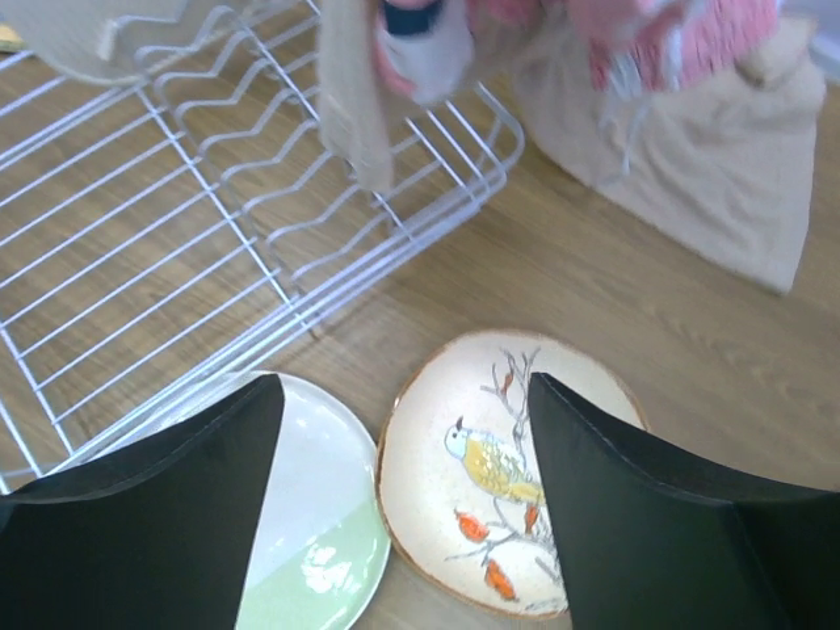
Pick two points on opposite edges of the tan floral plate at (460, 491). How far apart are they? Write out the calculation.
Actual span ≈ 19.3 cm
Edge pixels: (445, 588), (551, 338)
Span in pixels = √((551 − 445)² + (588 − 338)²) = 272 px
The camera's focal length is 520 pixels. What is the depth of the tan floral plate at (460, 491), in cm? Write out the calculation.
Distance from the camera = focal length × actual span / span in pixels = 520 × 19.3 / 272 = 36.9 cm
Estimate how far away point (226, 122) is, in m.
0.455
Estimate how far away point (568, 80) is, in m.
0.390
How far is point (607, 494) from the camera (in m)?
0.085
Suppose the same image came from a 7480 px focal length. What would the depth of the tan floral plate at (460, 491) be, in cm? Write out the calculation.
Distance from the camera = focal length × actual span / span in pixels = 7480 × 19.3 / 272 = 530.8 cm
